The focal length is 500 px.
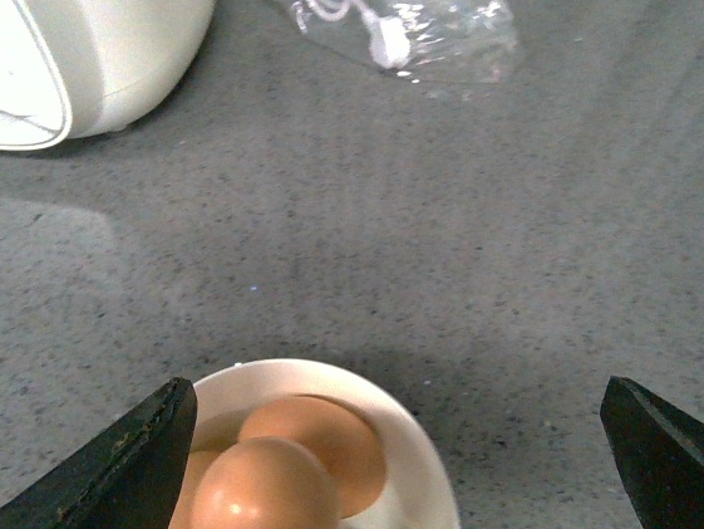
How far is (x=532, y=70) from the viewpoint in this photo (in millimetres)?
374

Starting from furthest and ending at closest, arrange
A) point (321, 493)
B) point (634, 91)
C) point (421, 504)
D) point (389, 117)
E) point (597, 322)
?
point (634, 91)
point (389, 117)
point (597, 322)
point (421, 504)
point (321, 493)

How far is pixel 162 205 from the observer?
0.291m

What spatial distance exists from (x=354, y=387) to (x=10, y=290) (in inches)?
7.72

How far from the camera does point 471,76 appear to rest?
1.201ft

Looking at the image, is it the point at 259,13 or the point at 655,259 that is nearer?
the point at 655,259

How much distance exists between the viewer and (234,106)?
34.4cm

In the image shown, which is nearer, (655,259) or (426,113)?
(655,259)

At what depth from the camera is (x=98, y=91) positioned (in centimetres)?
27.0

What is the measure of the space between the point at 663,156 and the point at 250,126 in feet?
0.885

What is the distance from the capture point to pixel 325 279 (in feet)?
0.863

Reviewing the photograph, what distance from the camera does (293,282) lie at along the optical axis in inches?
10.30

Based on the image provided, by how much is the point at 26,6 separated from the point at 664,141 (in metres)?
0.369

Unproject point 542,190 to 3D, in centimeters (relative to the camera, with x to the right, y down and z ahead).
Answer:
(11.6, -4.5, 30.5)

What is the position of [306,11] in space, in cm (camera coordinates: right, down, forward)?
(-3.5, -19.7, 39.4)

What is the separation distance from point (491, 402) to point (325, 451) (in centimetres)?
9.2

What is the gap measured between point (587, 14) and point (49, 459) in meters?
0.488

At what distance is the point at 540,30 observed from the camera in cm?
40.5

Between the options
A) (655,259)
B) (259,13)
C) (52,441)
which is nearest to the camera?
(52,441)

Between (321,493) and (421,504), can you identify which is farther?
(421,504)

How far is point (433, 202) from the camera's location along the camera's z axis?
29.7cm

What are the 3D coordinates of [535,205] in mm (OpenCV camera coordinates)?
(108, -35, 297)

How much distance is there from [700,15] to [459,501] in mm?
452
